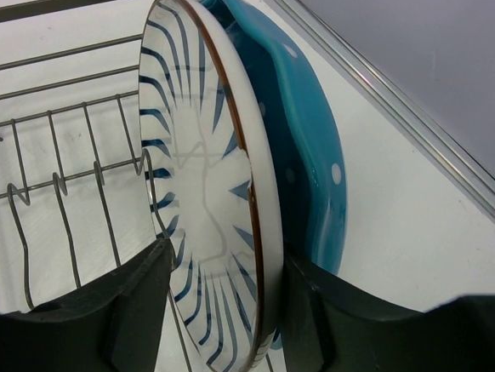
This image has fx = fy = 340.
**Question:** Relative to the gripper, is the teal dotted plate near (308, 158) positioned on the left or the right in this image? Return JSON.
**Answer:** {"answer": "right"}

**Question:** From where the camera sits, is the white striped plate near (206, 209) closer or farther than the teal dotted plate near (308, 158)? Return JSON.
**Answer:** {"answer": "farther"}

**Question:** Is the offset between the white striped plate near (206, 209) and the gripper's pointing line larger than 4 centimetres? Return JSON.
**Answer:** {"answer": false}

